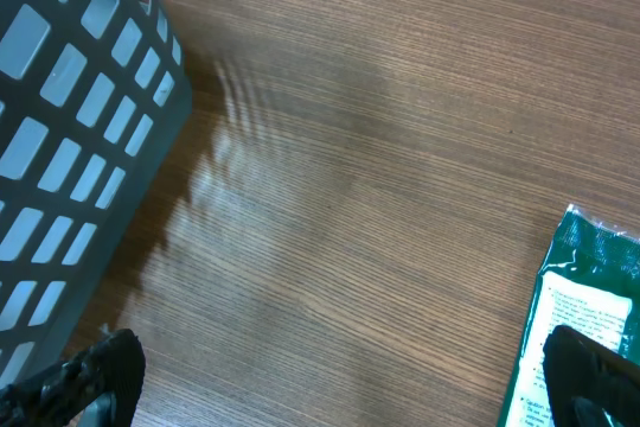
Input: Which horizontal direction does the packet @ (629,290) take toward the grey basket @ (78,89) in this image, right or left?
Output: left
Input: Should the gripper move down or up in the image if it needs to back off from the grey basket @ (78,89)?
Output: down
